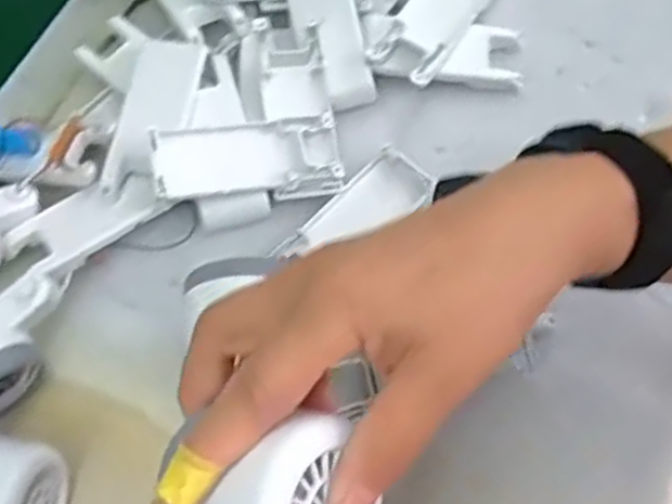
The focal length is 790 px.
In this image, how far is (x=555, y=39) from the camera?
48.8 cm

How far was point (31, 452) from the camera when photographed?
36.1cm

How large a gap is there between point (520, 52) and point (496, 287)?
28.0 cm

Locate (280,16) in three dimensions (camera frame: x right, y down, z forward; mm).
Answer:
(-33, -140, 476)

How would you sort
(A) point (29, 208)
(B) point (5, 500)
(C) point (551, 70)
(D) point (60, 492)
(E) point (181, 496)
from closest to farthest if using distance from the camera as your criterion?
(E) point (181, 496) < (B) point (5, 500) < (D) point (60, 492) < (A) point (29, 208) < (C) point (551, 70)

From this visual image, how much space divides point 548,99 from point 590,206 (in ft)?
0.762

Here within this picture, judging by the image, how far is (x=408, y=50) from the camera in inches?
18.25

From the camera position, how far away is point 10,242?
0.424m

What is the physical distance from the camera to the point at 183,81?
45.4 cm

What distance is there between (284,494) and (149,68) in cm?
29.1

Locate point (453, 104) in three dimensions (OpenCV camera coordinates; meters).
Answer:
(0.070, -0.088, 0.477)

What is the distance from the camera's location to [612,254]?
0.863ft

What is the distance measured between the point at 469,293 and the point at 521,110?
0.845 feet

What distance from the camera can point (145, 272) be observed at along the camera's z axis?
439 millimetres

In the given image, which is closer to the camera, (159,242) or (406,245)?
(406,245)

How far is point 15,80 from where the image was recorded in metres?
0.490

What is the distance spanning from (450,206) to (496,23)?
26.1 cm

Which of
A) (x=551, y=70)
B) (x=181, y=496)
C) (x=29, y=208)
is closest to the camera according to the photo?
(x=181, y=496)

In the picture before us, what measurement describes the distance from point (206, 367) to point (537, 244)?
0.119 metres

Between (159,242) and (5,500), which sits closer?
(5,500)

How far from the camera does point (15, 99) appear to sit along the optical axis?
0.485 m

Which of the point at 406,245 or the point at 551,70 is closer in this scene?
the point at 406,245

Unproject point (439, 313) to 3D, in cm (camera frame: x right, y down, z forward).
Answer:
(3.2, 1.9, 24.2)
